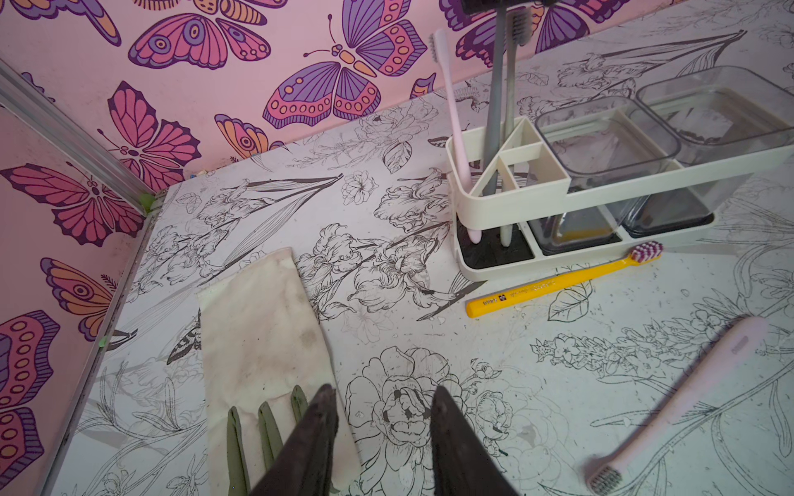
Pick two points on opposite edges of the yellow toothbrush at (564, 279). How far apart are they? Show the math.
Real size ≈ 18.0 cm
Opposite edges: (467, 312), (663, 247)
Apparent size = √((663 − 467)² + (312 − 247)²) = 206 px
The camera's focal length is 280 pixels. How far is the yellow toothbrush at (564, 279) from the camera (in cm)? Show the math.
Distance = focal length × real size / apparent size = 280 × 18.0 / 206 = 24.5 cm
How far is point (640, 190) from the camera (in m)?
0.201
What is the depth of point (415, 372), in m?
0.253
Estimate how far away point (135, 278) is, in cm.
40.6
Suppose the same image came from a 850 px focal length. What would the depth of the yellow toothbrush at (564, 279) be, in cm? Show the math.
Distance = focal length × real size / apparent size = 850 × 18.0 / 206 = 74.3 cm
